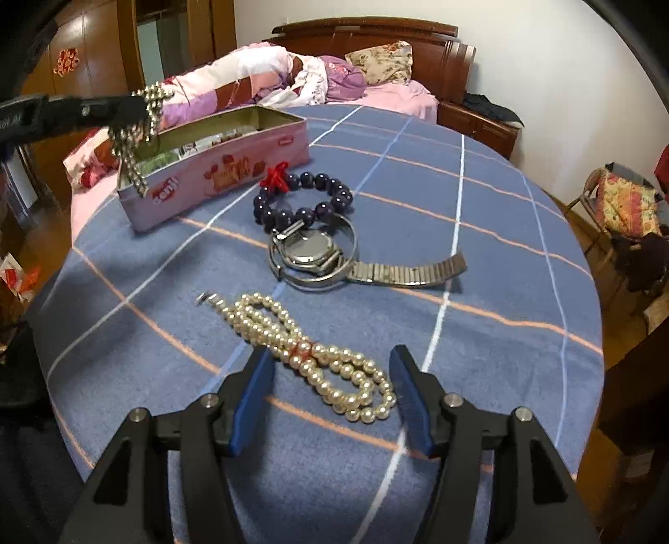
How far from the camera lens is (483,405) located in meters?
0.094

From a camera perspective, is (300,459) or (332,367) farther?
(332,367)

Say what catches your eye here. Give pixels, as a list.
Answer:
- knotted pearl strand (310, 356)
- dark purple bead bracelet (301, 197)
- silver bangle (312, 251)

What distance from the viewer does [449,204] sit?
0.201m

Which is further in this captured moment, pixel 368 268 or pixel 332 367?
pixel 368 268

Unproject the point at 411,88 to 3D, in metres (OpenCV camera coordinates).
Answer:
(0.518, -1.200, 1.157)

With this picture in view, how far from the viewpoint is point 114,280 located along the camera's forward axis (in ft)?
0.476

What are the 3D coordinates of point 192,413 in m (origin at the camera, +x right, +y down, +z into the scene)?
(-0.042, 0.040, 0.066)

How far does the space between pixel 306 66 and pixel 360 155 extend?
106.0 centimetres

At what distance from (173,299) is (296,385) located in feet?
0.311

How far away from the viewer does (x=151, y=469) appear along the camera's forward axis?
4.6 centimetres

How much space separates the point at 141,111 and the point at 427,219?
8.44 inches

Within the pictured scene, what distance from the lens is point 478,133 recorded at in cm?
113.4

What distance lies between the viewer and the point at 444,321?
129 mm

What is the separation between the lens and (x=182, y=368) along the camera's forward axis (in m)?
0.113

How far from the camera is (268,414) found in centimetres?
10.0

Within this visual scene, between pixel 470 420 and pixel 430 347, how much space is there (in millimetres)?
58

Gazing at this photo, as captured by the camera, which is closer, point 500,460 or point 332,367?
point 500,460
